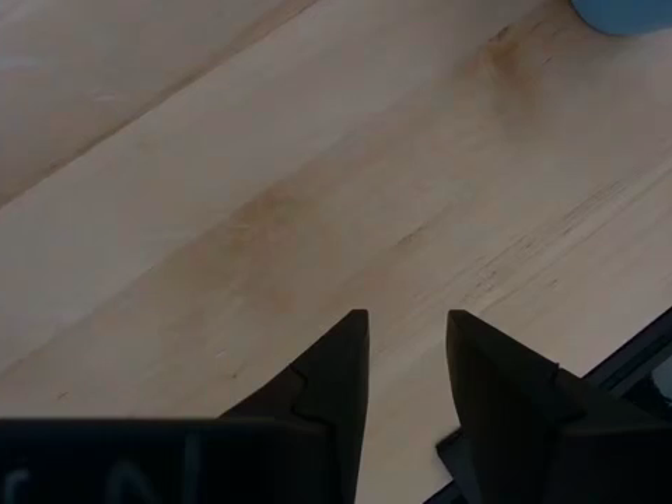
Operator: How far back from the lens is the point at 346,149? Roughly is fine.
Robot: 18 cm
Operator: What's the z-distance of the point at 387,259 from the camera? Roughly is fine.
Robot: 18 cm
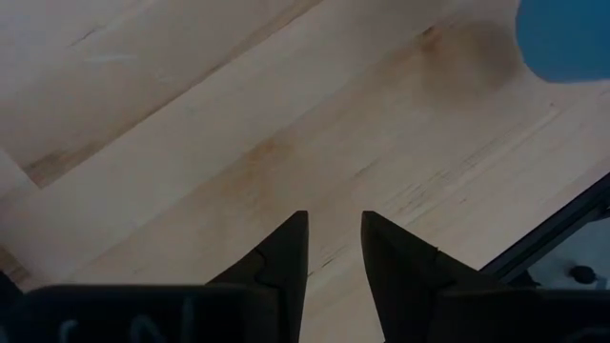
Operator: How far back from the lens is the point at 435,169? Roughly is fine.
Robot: 19 cm
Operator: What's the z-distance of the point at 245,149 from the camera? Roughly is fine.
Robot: 18 cm
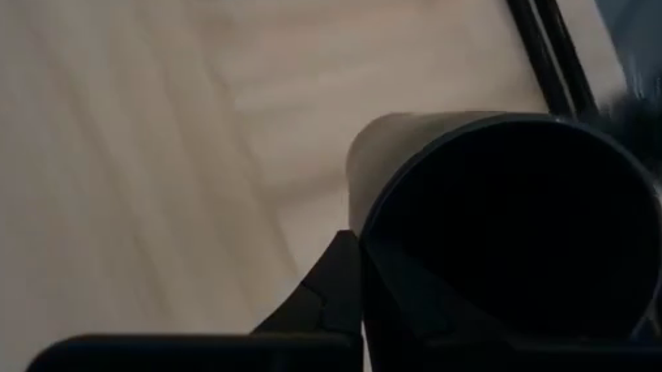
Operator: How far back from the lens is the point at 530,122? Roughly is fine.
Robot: 11 cm
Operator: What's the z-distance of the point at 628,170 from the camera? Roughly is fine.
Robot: 11 cm
